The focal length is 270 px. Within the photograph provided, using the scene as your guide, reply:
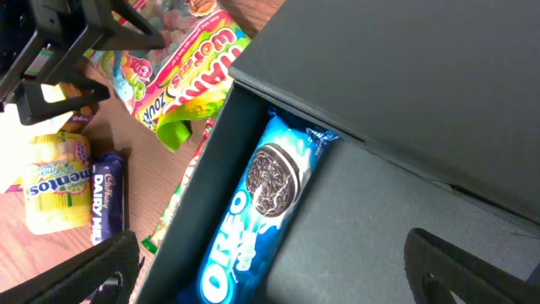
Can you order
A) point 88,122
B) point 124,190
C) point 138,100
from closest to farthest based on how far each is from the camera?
1. point 138,100
2. point 124,190
3. point 88,122

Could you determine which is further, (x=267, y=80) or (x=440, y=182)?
(x=267, y=80)

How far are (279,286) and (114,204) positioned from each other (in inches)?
7.04

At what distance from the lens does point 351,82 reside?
13.9cm

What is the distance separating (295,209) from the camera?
0.644 ft

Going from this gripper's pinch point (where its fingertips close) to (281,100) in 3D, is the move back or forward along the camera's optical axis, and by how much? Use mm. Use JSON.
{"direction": "forward", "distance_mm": 48}

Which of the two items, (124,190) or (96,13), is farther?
(124,190)

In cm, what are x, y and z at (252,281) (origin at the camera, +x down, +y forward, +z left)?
(9.8, 20.4, 1.1)

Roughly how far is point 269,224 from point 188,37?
162 mm

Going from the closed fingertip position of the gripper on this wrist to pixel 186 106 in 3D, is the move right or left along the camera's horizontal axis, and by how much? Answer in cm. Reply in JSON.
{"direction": "left", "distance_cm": 6.7}

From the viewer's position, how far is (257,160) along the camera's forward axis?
7.26 inches

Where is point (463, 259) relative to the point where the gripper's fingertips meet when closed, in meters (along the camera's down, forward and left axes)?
(-0.007, -0.025, -0.051)

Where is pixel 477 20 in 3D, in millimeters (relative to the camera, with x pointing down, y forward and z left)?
(-70, 145, -113)

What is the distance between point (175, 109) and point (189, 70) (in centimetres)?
3.4

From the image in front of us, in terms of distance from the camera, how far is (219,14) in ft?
0.714

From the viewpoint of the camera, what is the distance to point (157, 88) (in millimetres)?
237

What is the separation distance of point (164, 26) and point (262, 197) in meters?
0.174

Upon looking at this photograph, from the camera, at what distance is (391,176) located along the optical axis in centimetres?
19.0

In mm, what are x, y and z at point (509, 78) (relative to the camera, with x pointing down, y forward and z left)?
(-34, 128, -114)

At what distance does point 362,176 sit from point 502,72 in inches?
3.85

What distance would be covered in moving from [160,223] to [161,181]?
0.039 m

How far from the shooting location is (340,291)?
0.658 ft

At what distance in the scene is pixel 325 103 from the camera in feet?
0.444

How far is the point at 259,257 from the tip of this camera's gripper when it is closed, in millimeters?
109

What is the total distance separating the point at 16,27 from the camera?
163 mm

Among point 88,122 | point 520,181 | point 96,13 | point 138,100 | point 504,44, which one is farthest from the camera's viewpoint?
point 88,122

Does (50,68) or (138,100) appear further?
(138,100)
